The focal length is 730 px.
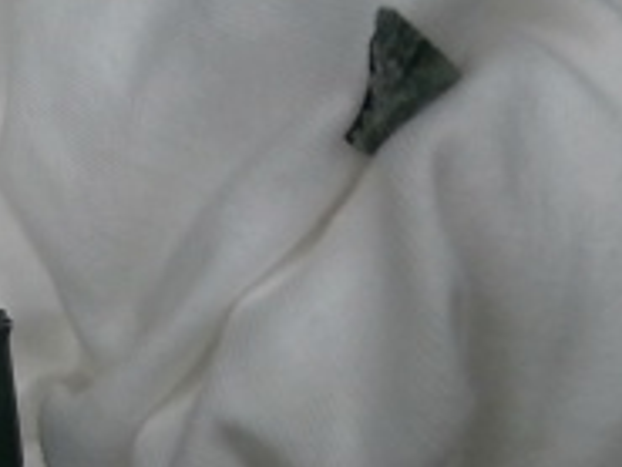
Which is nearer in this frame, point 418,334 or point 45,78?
point 418,334

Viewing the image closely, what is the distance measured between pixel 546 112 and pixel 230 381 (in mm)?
34

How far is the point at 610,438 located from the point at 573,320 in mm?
12

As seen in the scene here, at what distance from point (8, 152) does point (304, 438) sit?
0.157 feet

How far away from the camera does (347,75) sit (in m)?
0.062

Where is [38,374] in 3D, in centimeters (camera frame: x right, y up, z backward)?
(-3.6, -1.8, -9.2)

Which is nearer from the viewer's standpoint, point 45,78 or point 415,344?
point 415,344

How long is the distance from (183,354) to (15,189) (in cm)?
3.0

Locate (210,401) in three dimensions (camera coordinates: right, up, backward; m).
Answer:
(-0.008, -0.014, -0.060)

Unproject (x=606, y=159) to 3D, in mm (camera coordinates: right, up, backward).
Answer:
(25, 6, -63)

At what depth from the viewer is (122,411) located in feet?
0.225

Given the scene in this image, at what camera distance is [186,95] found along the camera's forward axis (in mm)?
68

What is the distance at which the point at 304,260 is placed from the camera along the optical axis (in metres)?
0.062

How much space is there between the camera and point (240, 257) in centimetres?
6.3

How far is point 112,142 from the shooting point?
72 millimetres

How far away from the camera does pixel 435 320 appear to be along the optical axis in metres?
0.057

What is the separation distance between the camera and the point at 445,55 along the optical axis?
0.061 metres

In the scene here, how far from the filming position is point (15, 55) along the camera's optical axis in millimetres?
83

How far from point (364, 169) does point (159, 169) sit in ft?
0.067
